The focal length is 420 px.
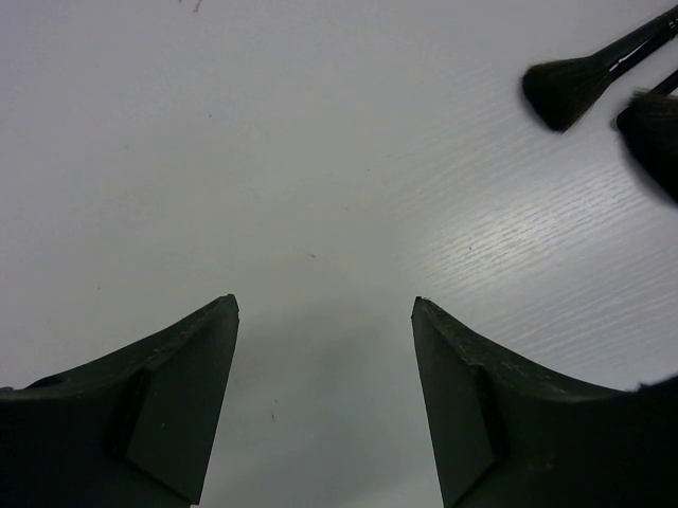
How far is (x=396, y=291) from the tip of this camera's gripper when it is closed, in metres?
0.088

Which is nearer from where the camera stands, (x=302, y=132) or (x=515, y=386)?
(x=515, y=386)

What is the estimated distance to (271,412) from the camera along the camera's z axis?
0.231 m

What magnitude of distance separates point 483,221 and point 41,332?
0.274 metres

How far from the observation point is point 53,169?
266 millimetres

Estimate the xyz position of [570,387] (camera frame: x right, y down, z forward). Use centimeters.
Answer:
(3.8, 2.2, 6.9)

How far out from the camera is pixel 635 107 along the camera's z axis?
21.8cm

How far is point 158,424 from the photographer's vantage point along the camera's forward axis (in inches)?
3.43

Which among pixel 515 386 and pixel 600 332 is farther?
pixel 600 332

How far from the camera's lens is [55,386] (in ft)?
0.230

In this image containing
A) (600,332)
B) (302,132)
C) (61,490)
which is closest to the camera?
(61,490)

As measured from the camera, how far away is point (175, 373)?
96 mm

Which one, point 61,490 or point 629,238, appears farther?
point 629,238

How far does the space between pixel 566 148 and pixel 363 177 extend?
0.111m

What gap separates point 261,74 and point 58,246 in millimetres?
167

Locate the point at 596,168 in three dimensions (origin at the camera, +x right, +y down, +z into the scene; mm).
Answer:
(137, -46, 222)

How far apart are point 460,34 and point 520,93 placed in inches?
1.96

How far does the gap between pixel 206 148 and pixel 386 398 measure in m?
0.181

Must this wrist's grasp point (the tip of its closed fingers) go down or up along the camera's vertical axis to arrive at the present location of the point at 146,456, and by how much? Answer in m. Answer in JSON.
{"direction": "down", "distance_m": 0.022}

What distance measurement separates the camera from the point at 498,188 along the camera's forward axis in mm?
227

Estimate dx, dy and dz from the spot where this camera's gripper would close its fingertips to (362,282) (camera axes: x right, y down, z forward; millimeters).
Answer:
(18, -3, 83)

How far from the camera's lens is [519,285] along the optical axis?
0.221m

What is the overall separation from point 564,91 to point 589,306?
4.49 inches

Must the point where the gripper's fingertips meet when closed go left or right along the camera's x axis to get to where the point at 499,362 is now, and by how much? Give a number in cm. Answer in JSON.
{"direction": "right", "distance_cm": 4.0}

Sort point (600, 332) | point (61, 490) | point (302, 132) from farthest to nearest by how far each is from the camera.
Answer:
point (302, 132) → point (600, 332) → point (61, 490)

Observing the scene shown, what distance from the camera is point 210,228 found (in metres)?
0.247

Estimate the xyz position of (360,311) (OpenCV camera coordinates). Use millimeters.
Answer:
(10, 32, 230)
